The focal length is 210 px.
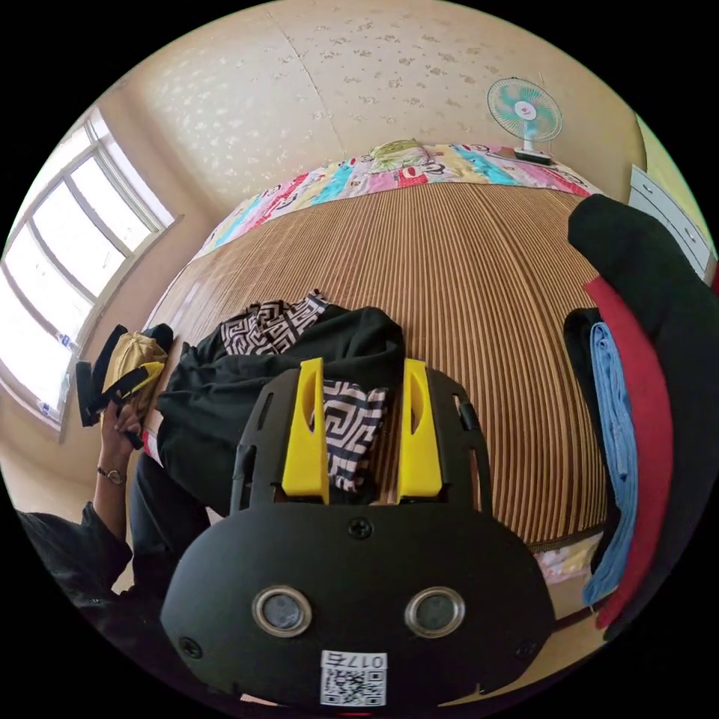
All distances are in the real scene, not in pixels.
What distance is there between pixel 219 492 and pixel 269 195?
1.603 metres

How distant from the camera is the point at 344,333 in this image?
288mm

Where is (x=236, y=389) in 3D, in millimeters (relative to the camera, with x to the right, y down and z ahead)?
(-185, 32, 285)

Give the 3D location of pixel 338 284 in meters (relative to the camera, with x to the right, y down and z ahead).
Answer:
(-0.037, -0.155, 0.369)

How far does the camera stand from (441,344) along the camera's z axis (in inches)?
9.90

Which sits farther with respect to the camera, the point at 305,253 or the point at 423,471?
the point at 305,253

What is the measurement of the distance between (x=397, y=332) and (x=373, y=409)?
0.105 metres

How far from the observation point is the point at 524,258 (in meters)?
0.277

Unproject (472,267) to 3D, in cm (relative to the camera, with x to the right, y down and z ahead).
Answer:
(18.9, -16.7, 29.4)

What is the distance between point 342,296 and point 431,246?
0.200 metres

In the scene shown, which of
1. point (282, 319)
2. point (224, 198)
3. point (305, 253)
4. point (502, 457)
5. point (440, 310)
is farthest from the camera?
point (224, 198)

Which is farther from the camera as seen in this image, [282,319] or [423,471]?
[282,319]

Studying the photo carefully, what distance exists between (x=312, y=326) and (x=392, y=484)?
0.794 feet

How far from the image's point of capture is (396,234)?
398mm

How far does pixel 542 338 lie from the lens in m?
0.213

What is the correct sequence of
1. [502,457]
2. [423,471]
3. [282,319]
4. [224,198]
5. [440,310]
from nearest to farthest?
[423,471]
[502,457]
[440,310]
[282,319]
[224,198]

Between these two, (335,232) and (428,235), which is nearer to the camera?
(428,235)

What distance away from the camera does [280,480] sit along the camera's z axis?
0.200 ft

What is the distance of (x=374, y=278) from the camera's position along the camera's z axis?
0.346 meters

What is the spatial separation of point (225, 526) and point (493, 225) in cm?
56.5

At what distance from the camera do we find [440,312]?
0.274 m

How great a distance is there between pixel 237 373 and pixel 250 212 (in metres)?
1.262

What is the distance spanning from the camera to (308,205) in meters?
0.666
